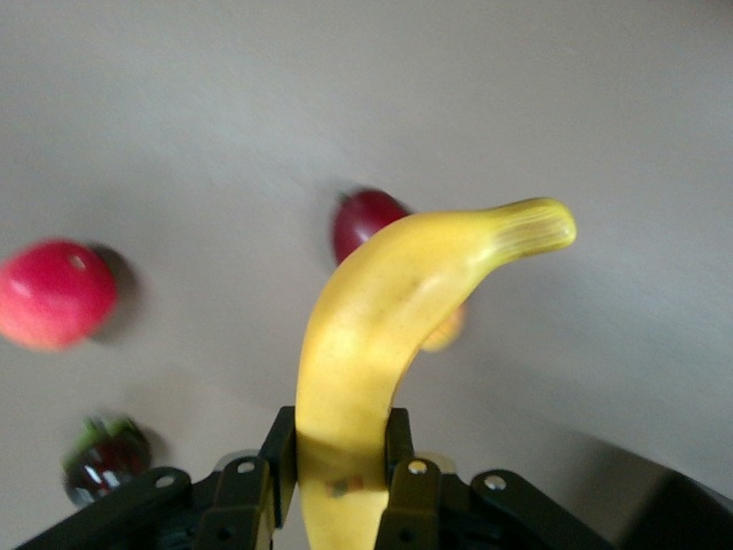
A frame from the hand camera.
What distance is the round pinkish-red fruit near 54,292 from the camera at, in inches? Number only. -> 11.7
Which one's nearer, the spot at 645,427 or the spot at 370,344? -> spot at 370,344
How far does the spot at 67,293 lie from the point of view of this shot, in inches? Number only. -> 11.8
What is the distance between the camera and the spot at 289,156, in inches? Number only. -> 13.1
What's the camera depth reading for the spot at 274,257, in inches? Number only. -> 13.6
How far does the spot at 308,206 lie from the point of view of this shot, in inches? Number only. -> 13.3
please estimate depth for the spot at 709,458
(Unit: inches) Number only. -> 13.6
